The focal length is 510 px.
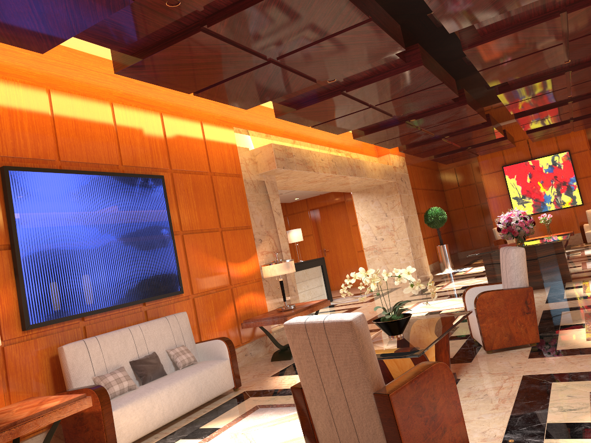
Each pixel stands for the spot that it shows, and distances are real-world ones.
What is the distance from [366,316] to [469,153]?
7.97 metres

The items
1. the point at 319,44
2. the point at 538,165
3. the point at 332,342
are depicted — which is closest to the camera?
the point at 332,342

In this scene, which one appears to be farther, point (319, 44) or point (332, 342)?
point (319, 44)

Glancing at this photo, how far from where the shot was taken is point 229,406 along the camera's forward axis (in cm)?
499

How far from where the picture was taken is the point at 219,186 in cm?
729

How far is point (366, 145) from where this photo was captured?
1323 cm

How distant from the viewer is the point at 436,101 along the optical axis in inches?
320

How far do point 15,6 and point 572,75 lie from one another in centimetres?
798

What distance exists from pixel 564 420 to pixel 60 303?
4133 millimetres

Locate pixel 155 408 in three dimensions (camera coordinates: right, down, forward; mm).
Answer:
(-1228, 1823, 4487)

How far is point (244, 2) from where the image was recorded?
4.04 m

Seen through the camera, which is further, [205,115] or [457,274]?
[457,274]

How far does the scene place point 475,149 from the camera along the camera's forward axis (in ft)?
47.8

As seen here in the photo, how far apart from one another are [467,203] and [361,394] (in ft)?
58.7

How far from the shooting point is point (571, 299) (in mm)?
7012

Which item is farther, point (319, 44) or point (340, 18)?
point (319, 44)

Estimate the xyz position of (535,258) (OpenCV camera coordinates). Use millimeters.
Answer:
(3950, 941, 8424)

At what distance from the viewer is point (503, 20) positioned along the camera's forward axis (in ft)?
18.3

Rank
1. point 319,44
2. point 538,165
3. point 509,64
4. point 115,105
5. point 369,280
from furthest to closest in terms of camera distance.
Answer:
point 538,165, point 509,64, point 115,105, point 319,44, point 369,280

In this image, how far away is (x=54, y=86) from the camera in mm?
5267

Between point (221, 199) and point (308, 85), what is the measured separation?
2129 millimetres

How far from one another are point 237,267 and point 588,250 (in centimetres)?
1031

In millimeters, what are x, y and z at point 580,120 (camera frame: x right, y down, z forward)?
(7291, -2054, 13091)
